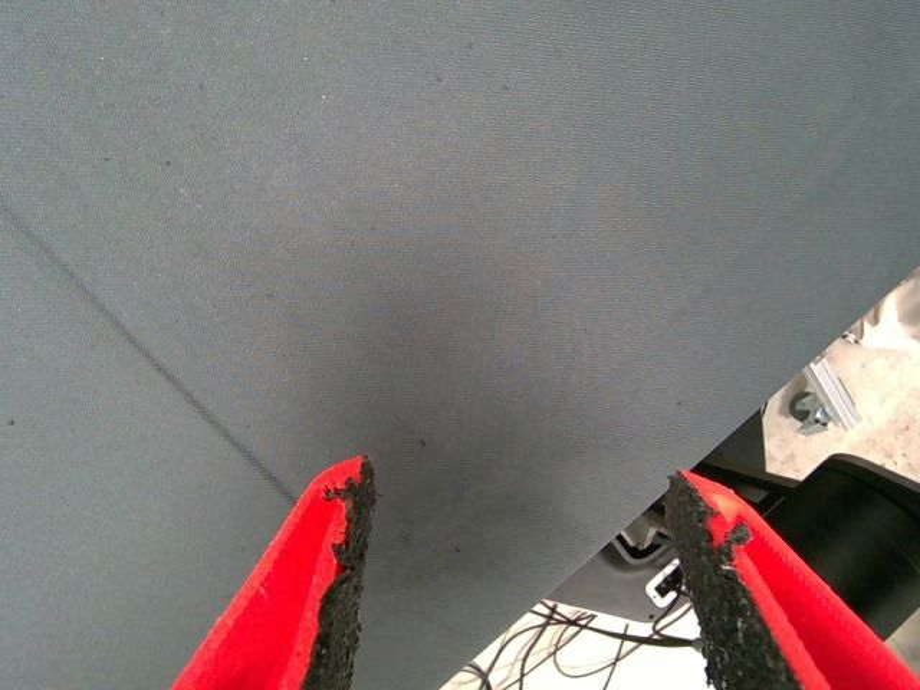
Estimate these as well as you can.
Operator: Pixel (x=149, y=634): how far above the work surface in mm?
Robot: It's 0 mm up.
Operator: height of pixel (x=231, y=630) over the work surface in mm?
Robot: It's 136 mm up.
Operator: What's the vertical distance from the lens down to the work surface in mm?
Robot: The camera is at 197 mm.
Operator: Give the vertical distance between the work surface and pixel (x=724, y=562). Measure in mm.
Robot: It's 136 mm up.
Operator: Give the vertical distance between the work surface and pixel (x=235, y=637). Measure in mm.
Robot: It's 136 mm up.
